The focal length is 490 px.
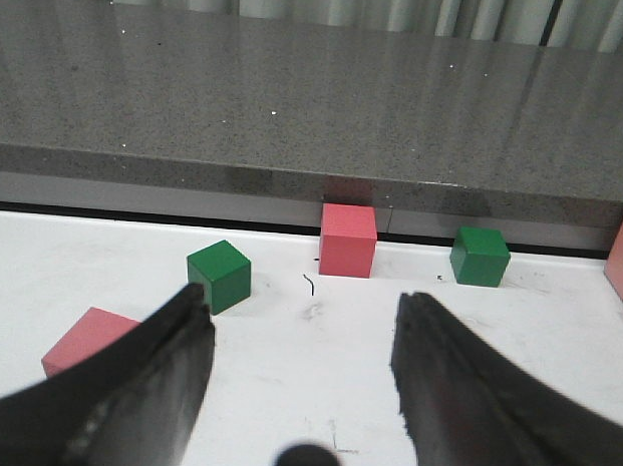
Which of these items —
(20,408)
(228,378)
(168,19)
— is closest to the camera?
(20,408)

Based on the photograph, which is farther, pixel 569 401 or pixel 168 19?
pixel 168 19

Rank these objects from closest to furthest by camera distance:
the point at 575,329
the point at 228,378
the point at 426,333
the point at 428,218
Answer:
the point at 426,333 → the point at 228,378 → the point at 575,329 → the point at 428,218

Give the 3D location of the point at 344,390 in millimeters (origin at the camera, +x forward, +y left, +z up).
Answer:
(449, -30, -140)

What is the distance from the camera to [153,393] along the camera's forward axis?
8.3cm

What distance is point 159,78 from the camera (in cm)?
74.3

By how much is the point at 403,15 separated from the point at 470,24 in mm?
155

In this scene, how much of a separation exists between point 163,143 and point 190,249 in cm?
13.0

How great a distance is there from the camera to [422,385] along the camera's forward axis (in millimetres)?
103

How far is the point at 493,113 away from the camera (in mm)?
745

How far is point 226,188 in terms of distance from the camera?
0.587 metres

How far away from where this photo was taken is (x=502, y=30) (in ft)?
3.586

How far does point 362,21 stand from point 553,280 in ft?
2.436

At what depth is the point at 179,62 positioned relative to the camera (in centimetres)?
80.4

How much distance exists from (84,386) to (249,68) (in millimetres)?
799

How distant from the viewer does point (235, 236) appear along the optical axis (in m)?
0.610

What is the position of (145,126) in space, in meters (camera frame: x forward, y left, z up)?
(0.618, 0.209, 0.134)

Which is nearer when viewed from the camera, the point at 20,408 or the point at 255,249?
the point at 20,408

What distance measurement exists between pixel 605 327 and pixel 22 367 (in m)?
0.577

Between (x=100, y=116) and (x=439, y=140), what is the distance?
443 millimetres

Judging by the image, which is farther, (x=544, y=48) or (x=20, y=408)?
(x=544, y=48)

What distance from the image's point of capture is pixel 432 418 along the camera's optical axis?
9.9cm

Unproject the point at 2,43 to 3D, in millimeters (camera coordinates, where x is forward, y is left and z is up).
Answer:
(804, 509, 312)
